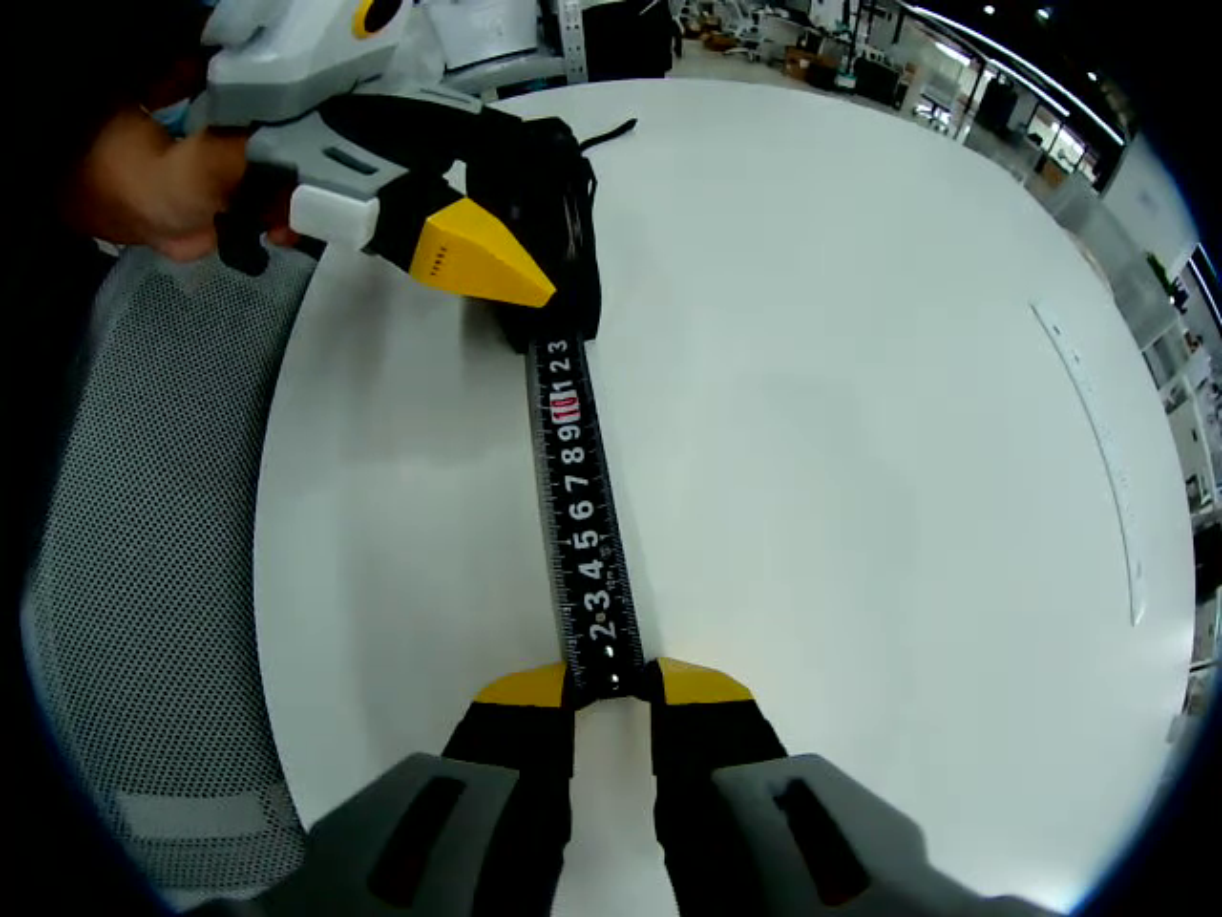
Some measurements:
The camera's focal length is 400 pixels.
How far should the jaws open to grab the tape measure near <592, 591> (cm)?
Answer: Approx. 2.3 cm.
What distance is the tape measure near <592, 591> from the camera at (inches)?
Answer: Approx. 4.7 in.
